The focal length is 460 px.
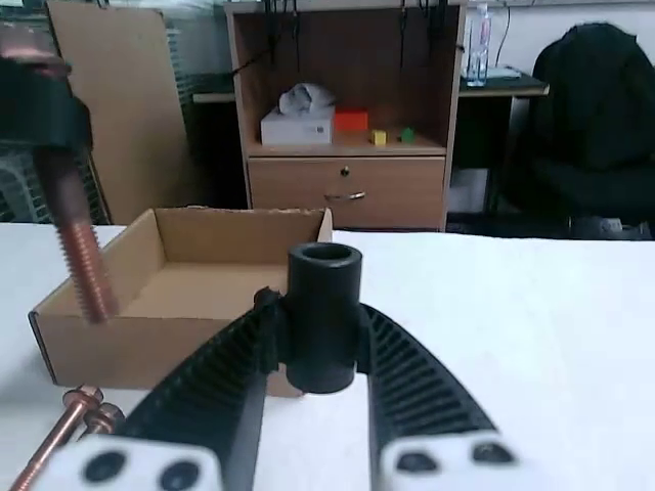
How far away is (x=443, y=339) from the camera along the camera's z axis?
1.022 feet

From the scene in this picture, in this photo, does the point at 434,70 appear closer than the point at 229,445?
No

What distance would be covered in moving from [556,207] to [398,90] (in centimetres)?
72.8

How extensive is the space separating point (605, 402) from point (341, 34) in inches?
50.07

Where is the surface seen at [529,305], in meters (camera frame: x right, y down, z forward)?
(0.144, 0.044, 0.345)

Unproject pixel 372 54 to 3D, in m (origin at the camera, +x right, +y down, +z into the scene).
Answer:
(0.101, -0.550, 1.330)

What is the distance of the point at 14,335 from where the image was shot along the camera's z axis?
330 mm

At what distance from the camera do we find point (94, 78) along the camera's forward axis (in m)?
1.140

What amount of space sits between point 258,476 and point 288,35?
125.6 centimetres

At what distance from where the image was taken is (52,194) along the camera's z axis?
0.111 meters

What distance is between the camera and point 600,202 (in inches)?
59.35

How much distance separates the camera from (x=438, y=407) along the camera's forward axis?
91 mm

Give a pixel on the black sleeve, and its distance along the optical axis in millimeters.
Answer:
(323, 291), 118 millimeters

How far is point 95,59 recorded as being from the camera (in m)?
1.141

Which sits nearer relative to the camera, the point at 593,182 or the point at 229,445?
the point at 229,445

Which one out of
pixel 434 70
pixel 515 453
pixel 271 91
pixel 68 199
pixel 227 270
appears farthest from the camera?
pixel 271 91

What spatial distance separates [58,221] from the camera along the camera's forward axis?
114 mm

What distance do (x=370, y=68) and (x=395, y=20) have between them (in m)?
0.138
